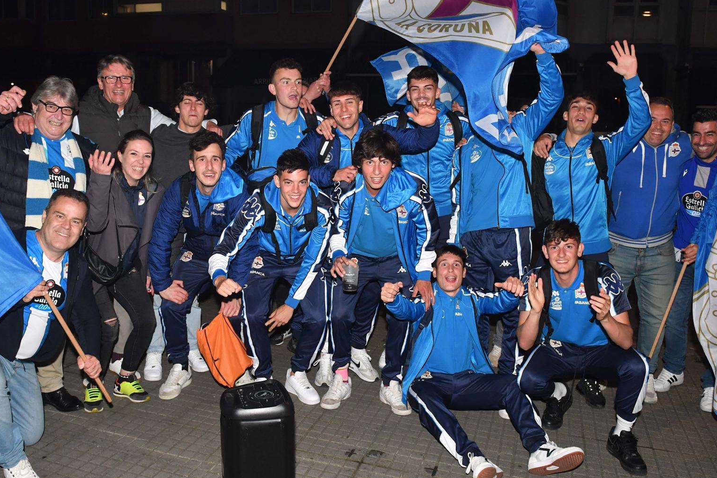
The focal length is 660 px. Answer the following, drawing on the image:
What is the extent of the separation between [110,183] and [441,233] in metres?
2.88

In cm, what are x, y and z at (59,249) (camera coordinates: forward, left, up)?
(448, 203, -7)

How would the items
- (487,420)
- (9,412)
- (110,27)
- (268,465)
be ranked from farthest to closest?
(110,27) → (487,420) → (9,412) → (268,465)

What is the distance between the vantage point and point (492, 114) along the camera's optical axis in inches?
213

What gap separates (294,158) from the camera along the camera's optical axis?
5.37 meters

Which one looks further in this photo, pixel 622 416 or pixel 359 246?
pixel 359 246

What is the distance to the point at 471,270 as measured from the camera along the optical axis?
581cm

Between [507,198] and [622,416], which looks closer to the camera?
[622,416]

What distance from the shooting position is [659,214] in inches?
221

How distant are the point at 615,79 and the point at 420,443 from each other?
21.7 meters

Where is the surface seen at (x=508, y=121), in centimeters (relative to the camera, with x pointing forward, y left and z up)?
(545, -124, 97)

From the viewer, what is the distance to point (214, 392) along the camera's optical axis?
5.60 metres

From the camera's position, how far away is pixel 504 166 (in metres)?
5.62

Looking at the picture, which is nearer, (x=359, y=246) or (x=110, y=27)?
(x=359, y=246)

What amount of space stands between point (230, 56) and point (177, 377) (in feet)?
77.0

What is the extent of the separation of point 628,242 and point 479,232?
49.9 inches

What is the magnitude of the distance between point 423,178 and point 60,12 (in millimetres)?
29948

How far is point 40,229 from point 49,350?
0.84 m

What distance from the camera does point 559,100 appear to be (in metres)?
5.48

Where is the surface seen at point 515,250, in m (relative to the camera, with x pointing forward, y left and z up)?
(5.68, -1.34, -0.10)

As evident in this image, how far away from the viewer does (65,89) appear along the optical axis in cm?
539

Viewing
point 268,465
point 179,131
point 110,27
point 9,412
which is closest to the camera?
point 268,465

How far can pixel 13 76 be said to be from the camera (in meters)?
32.1
